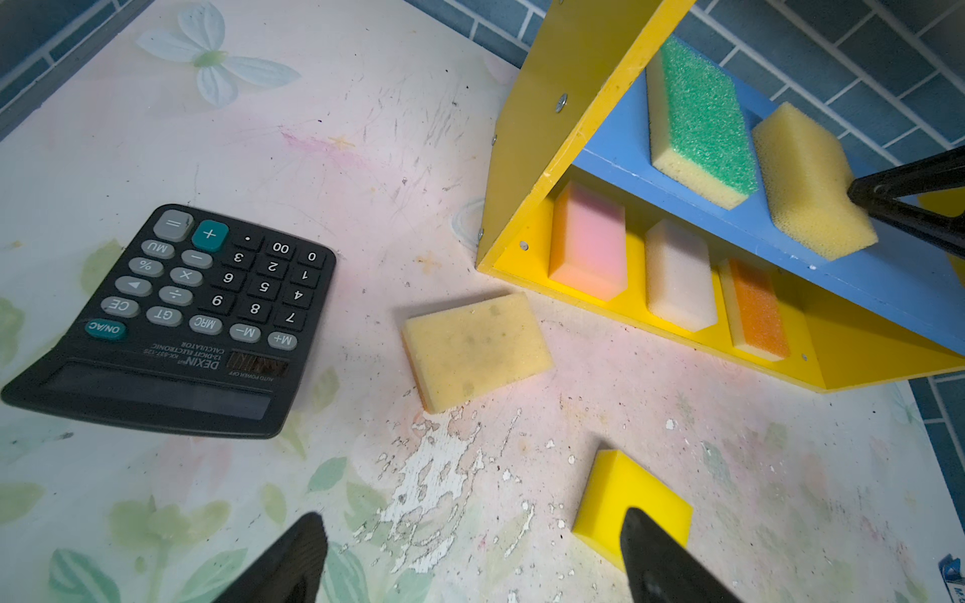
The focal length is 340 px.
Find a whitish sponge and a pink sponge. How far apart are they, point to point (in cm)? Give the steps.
Whitish sponge: pixel (805, 168), depth ≈ 24.6 cm
Pink sponge: pixel (588, 247), depth ≈ 32.6 cm
Difference in the image plane ≈ 13.4 cm
Depth difference = 32.6 − 24.6 = 8.0 cm
Distance = √(difference in the image plane² + depth difference²) = √(13.4² + 8.0²) = 15.6 cm
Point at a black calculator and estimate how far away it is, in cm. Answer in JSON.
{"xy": [182, 350], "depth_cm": 19.9}
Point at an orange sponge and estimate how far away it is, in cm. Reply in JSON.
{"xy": [755, 323], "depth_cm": 40.5}
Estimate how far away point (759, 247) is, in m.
0.246
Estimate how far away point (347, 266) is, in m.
0.281
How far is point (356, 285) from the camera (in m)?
0.278
